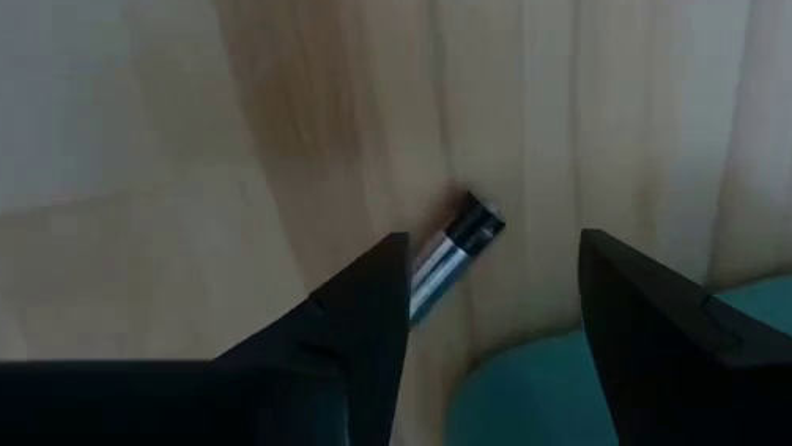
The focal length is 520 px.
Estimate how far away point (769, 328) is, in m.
0.065
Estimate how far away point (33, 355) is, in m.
0.130
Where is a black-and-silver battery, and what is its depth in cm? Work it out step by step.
Position in the image: (455, 246)
Edge pixels: (429, 244), (462, 273)
Size in the image = sqrt((462 - 429)^2 + (273 - 244)^2) = 44 px
Actual size: about 1.2 cm
Depth = focal length * actual size / size in the image = 520 * 1.2 / 44 = 14.2 cm
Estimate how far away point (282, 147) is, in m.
0.127
